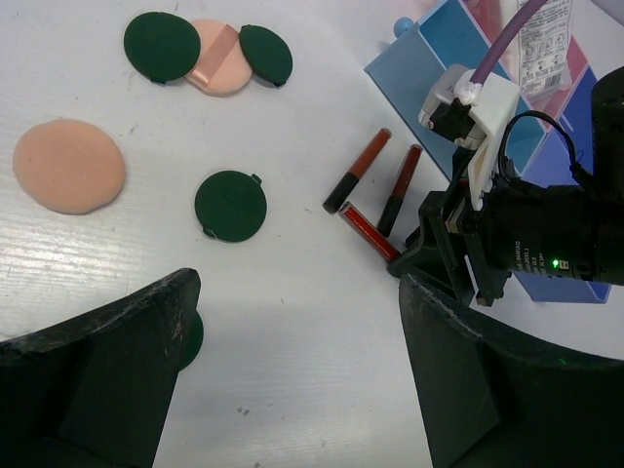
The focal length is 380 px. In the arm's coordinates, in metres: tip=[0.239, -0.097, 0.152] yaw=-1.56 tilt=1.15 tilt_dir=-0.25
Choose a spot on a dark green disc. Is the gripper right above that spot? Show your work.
Dark green disc: pixel (161, 41)
Where the gripper would land: (204, 294)
Gap right in the image ≈ -0.045 m
Gap up in the image ≈ 0.175 m
Image right, in the arm's axes = (cos(yaw), sin(yaw)) = (cos(-1.56), sin(-1.56)) = (0.011, -1.000)
Image up, in the arm's axes = (-sin(yaw), cos(yaw)) = (1.000, 0.011)
Move = gap right × image right + gap up × image up = -0.045 × (0.011, -1.000) + 0.175 × (1.000, 0.011) = (0.175, 0.047) m
New position = tip + move = (0.239, -0.097) + (0.175, 0.047) = (0.414, -0.050) m
Distance to move = √(0.175² + 0.047²) = 0.181 m
Lined up (within 0.02 m)? 0.181 ≥ 0.02, so no
